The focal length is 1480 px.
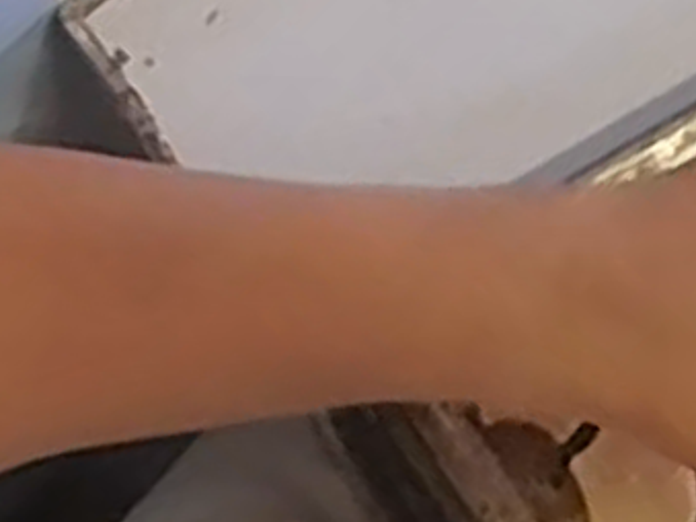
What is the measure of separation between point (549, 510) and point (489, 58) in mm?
176

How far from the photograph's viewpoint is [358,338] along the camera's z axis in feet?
1.00

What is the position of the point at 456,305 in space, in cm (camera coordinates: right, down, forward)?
(2.2, 0.9, 30.0)

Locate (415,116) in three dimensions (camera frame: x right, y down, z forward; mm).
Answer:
(22, -47, 484)

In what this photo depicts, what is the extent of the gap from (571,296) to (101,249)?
102 mm

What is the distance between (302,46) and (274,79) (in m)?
0.02

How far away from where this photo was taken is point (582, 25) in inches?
19.36

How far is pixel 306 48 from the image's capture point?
49.9 centimetres

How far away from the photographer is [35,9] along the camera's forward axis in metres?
0.51

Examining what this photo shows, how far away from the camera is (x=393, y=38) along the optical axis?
497 millimetres

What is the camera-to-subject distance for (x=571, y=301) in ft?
0.97

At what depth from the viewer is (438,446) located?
0.38 metres

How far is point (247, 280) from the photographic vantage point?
310 millimetres

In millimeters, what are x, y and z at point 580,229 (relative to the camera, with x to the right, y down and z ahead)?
(47, -6, 299)

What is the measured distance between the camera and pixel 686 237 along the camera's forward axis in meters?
0.29
